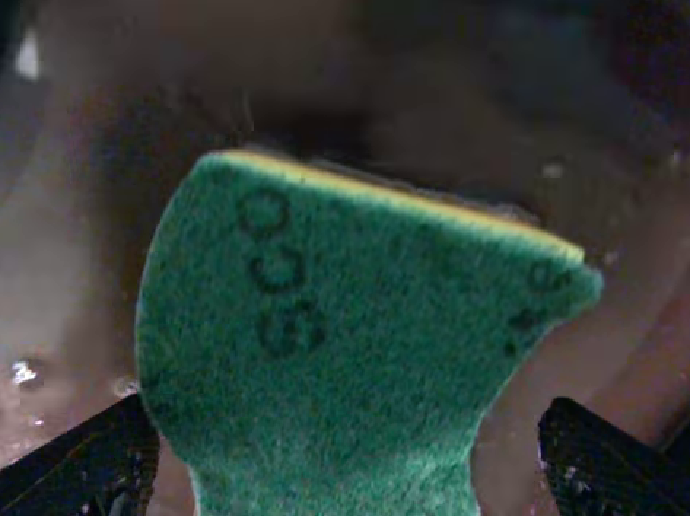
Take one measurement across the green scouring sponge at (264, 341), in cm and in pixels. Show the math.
Actual span: about 6.1 cm
Endpoints: (138, 309), (490, 400)
Span in the image = sqrt((490 - 138)^2 + (400 - 309)^2) = 364 px
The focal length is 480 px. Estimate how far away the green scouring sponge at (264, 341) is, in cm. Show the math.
Depth = focal length * actual span / span in the image = 480 * 6.1 / 364 = 8.0 cm
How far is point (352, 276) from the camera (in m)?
0.072
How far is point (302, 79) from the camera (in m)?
0.092
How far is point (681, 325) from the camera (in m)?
0.115
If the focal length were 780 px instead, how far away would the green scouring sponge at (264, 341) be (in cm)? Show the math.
Depth = focal length * actual span / span in the image = 780 * 6.1 / 364 = 13.1 cm
